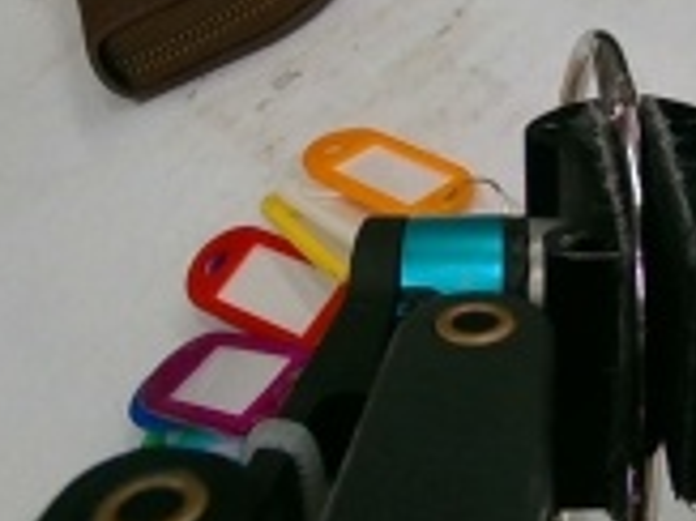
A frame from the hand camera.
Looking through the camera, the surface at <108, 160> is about 27cm away.
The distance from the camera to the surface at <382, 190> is 22cm.
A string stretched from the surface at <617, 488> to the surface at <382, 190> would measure 14cm.
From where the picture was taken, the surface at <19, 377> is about 23cm away.
